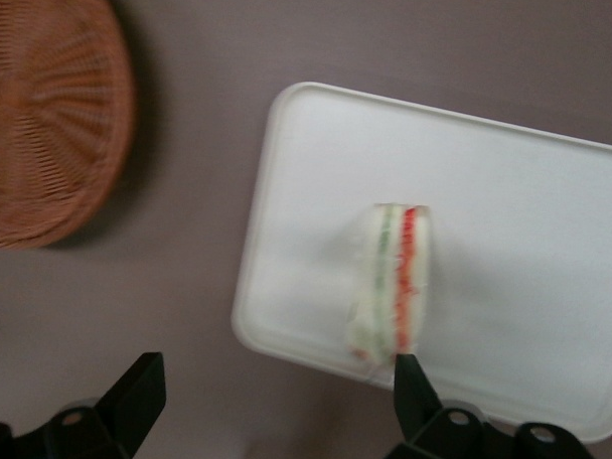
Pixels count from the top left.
Camera-to-point (321,440) range? From the viewpoint of this photo, point (321,440) is 42.2 cm away.
i need the depth for point (444,231) The camera depth at point (444,231) is 35.3 cm.
How far is point (212,33) from me, looking through this camera? From the lens, point (212,33) is about 36.0 cm away.
Less than 60 cm between the lens and point (432,123)? Answer yes or no. Yes
how far between point (383,123) and point (432,123) The segment joining point (383,123) and point (432,123) has a length of 4.2 cm.
